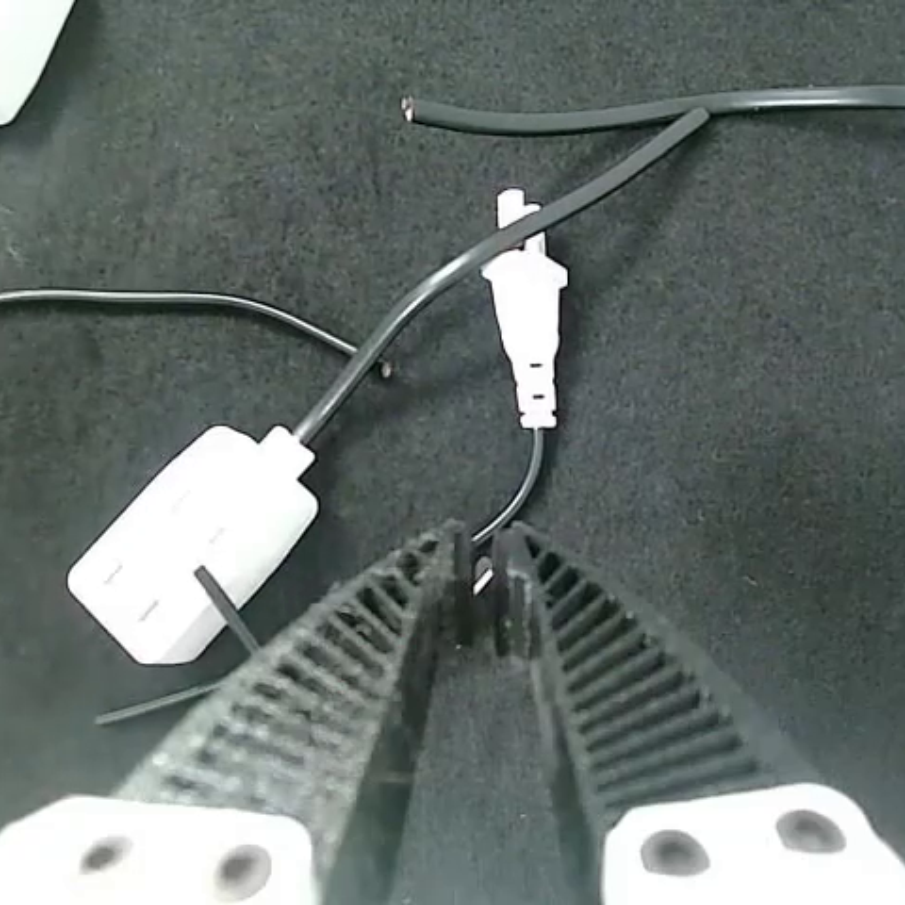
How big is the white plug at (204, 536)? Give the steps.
True size ~ 5.5 cm
Endpoints: (114, 634), (294, 439)
Size in pixels = sqrt((294 - 114)**2 + (634 - 439)**2) = 265 px
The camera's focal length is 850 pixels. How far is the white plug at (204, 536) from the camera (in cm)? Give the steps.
Depth = focal length * true size / size in pixels = 850 * 5.5 / 265 = 17.6 cm
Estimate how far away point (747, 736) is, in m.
0.092
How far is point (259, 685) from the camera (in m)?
0.099
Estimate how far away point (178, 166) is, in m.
0.227
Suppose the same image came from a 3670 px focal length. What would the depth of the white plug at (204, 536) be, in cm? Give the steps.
Depth = focal length * true size / size in pixels = 3670 * 5.5 / 265 = 76.2 cm
